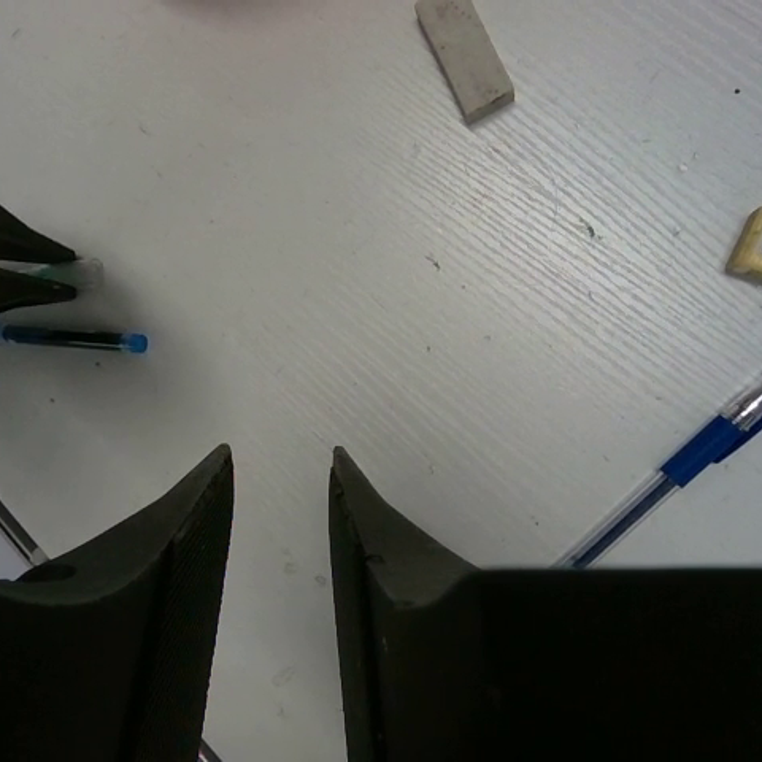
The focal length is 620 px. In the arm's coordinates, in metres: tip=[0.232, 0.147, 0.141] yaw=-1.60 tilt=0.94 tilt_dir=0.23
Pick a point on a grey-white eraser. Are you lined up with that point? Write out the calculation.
Grey-white eraser: pixel (470, 62)
Going straight down, the gripper lands at: (391, 430)
Offset right in the picture ≈ 0.034 m
Offset up in the picture ≈ 0.149 m
Picture right, in the arm's axes = (cos(yaw), sin(yaw)) = (cos(-1.60), sin(-1.60)) = (-0.029, -1.000)
Picture up, in the arm's axes = (-sin(yaw), cos(yaw)) = (1.000, -0.029)
Move = offset right · picture right + offset up · picture up = 0.034 · (-0.029, -1.000) + 0.149 · (1.000, -0.029) = (0.148, -0.038) m
New position = tip + move = (0.232, 0.147) + (0.148, -0.038) = (0.380, 0.109) m
Distance to move = √(0.148² + (-0.038)²) = 0.153 m
Lined up (within 0.02 m)? 0.153 ≥ 0.02, so no
